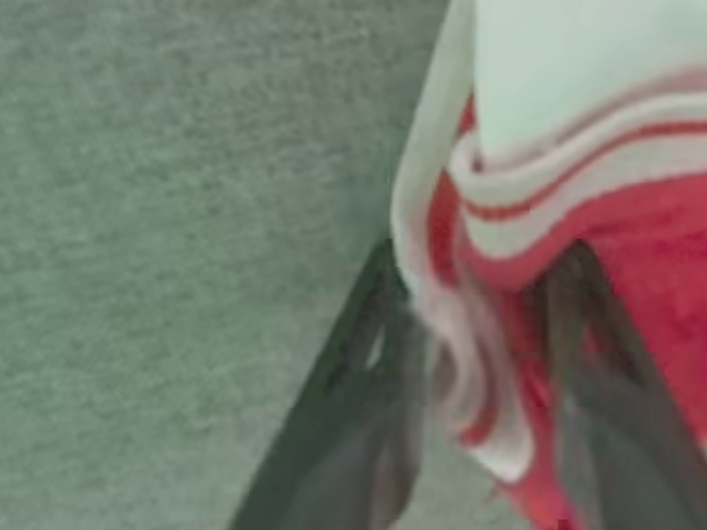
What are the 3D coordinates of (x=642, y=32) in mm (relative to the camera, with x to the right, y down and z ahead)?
(30, -24, 85)

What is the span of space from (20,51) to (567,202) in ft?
0.19

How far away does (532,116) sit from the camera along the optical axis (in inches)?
3.50

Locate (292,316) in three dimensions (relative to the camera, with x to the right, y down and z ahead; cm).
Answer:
(-0.7, 0.6, 11.0)

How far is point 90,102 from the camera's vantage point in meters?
0.09

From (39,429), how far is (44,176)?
39 millimetres

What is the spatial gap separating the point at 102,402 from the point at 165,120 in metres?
0.04

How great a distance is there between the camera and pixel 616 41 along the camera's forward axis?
85 millimetres

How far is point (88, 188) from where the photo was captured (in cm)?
9.8

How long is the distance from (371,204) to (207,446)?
0.04 m

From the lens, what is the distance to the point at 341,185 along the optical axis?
98 mm

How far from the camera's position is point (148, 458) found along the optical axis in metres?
0.13

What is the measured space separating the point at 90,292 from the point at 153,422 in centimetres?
2.3

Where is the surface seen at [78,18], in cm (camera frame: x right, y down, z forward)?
(-2.7, -2.4, 8.6)

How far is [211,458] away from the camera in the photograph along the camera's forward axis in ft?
0.41

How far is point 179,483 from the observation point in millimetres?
129

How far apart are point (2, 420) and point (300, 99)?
60 millimetres

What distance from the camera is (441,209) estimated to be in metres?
0.09
